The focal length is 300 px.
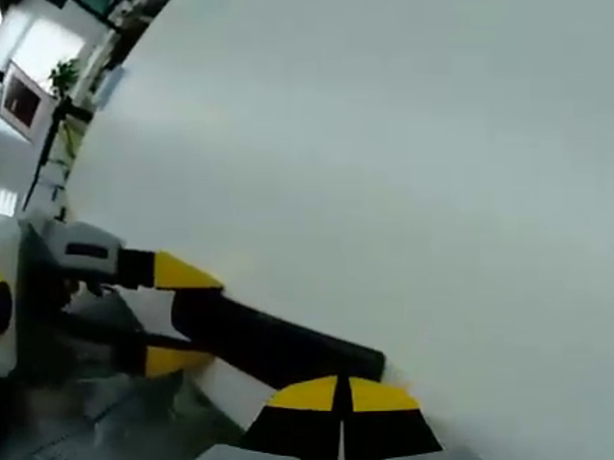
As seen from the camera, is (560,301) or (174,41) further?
(174,41)

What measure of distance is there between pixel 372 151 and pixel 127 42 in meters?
2.167

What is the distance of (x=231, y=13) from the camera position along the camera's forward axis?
0.309 m

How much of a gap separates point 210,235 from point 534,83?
23.5 centimetres

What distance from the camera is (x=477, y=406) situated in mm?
100

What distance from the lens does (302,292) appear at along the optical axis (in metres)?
0.159

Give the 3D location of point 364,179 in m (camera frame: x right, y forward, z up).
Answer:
(0.031, 0.156, 0.027)

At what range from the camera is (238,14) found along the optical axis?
296 mm

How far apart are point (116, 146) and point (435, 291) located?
1.528ft

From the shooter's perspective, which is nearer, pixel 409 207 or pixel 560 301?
pixel 560 301

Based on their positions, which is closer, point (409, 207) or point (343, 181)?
point (409, 207)

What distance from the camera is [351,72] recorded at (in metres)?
0.179

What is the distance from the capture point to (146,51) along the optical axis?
1.567 ft

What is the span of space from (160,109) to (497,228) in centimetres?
37.5

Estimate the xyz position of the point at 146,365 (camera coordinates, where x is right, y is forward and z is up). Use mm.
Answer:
(-97, 143, -78)

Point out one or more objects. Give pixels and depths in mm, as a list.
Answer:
- remote control (283, 346): 147 mm

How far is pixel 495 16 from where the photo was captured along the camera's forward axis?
0.133 meters

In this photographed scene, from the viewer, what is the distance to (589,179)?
9.3 cm
